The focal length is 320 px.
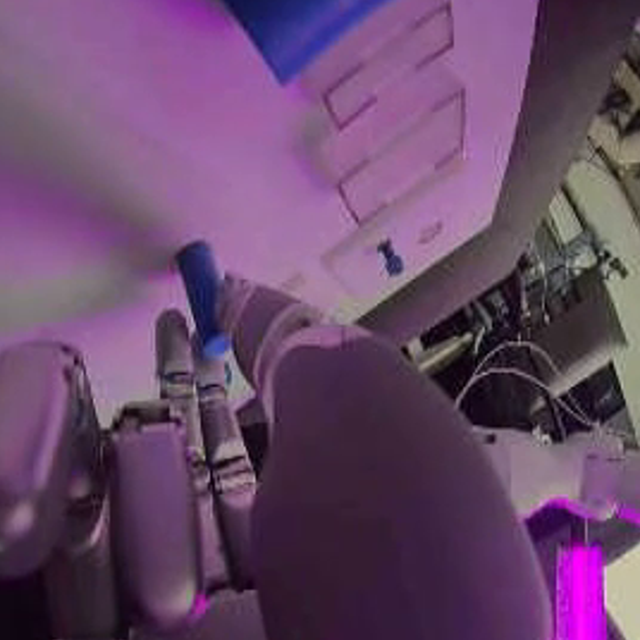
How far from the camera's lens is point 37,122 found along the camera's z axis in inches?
2.57

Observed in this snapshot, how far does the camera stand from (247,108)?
109mm

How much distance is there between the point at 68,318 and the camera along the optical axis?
0.394 ft

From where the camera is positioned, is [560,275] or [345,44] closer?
[345,44]

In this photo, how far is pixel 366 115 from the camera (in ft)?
0.405

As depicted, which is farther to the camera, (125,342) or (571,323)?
(571,323)

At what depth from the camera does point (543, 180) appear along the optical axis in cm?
31.5

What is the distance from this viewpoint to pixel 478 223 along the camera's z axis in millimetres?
320

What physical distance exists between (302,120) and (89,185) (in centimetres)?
8.3

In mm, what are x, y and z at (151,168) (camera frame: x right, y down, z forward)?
(-59, -46, 104)

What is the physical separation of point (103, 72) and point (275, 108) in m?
0.062

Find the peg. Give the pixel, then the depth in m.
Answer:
[201,292], 0.124 m

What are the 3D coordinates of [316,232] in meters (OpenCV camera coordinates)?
(-0.002, -0.042, 0.193)

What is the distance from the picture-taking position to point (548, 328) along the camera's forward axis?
1.392 metres

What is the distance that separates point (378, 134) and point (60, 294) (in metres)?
0.145

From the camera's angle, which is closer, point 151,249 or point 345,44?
point 345,44

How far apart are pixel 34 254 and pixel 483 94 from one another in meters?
0.224

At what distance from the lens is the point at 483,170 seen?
0.765ft
